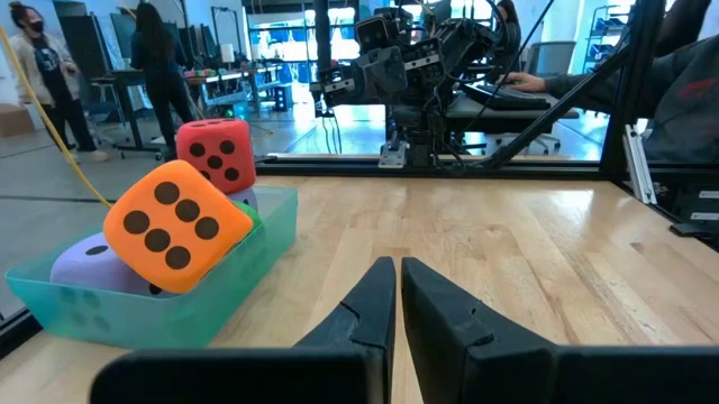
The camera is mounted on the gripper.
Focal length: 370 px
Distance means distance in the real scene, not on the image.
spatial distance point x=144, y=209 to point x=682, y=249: 60.3 cm
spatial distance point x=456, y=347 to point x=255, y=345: 30.2 cm
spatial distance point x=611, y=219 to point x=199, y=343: 57.2 cm
